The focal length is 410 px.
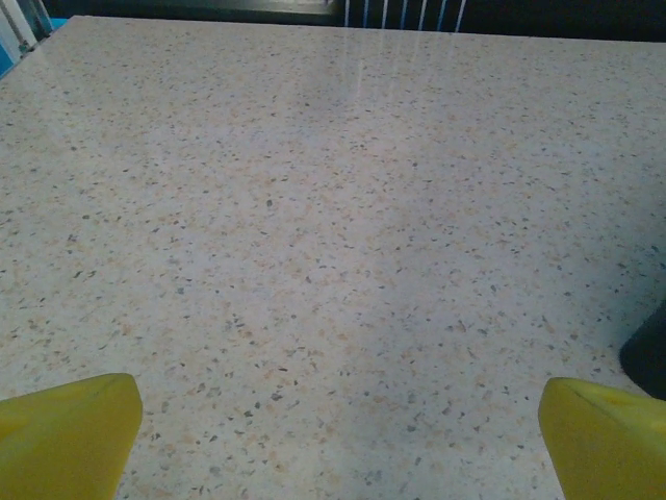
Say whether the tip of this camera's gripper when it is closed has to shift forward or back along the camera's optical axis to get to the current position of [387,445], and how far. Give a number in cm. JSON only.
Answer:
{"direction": "forward", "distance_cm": 5.7}

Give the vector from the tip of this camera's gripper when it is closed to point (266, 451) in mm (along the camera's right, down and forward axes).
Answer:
(-25, 40, 54)

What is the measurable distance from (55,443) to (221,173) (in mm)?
196

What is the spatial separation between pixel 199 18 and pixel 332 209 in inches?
12.00

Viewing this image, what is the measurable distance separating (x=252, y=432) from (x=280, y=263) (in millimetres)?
81

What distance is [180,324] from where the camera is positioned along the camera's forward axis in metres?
0.18

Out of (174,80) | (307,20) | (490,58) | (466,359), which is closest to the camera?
(466,359)

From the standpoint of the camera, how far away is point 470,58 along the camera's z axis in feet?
1.16

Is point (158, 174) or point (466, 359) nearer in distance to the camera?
point (466, 359)

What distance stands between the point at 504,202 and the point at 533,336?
3.45 inches

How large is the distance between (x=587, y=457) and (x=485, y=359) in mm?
98

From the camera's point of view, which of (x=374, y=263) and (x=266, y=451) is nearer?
(x=266, y=451)

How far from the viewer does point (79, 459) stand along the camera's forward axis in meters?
0.07

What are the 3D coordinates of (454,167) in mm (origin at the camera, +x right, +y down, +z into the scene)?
(77, -52, 256)

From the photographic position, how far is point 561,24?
399mm

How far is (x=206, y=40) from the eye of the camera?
362mm

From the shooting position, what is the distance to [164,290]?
0.19 m

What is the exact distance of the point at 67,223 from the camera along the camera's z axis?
216 millimetres

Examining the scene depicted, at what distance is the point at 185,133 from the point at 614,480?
276 mm

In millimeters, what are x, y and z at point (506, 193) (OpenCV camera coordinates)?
(104, -34, 241)

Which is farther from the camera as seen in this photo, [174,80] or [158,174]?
[174,80]

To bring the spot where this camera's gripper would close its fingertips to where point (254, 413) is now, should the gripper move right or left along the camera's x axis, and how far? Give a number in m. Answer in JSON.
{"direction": "left", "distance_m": 0.032}

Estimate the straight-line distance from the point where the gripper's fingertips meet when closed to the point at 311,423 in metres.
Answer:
0.07

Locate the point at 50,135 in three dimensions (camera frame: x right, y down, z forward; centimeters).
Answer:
(-18.8, -7.5, 26.6)

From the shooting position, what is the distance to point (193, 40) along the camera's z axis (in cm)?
36.2

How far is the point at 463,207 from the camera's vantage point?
0.762 ft

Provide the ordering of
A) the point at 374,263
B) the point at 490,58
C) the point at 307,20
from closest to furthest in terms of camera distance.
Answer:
the point at 374,263 < the point at 490,58 < the point at 307,20
